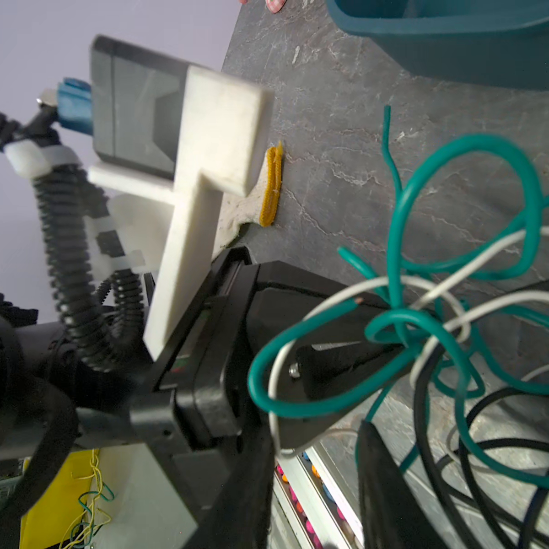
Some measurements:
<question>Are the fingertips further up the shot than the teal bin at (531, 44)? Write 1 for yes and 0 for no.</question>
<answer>0</answer>
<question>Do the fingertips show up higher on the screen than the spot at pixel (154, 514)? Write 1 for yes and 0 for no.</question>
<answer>1</answer>
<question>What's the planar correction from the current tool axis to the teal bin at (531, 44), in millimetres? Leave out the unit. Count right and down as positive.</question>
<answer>[74, -103]</answer>
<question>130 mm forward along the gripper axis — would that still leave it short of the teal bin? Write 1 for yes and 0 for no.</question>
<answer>0</answer>
